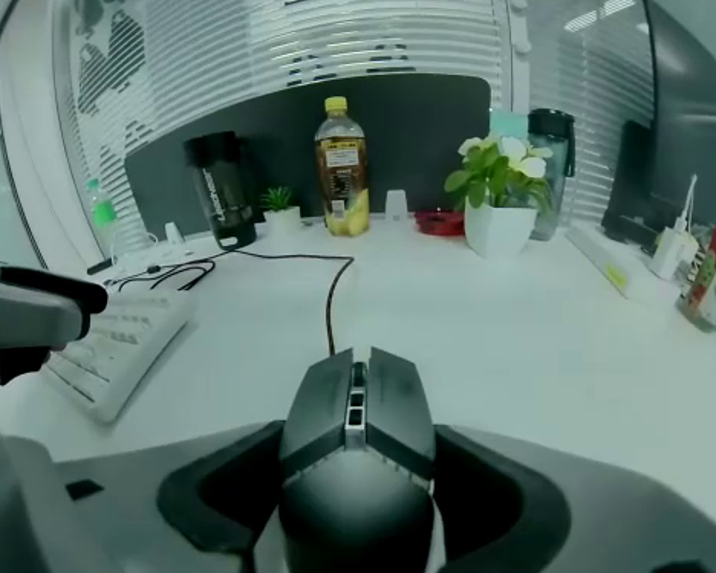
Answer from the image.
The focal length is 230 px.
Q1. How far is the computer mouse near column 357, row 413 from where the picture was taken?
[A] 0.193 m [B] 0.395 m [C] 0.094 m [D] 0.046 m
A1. C

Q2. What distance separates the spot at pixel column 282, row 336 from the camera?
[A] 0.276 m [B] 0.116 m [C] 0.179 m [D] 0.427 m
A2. C

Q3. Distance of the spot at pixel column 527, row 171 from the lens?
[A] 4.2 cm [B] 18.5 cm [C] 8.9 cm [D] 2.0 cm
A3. B

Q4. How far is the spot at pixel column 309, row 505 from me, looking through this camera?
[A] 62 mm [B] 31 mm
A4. A

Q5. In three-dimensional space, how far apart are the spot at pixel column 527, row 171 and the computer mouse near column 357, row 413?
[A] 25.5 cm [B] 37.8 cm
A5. A

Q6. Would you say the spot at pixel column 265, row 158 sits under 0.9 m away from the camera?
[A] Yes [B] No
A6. A

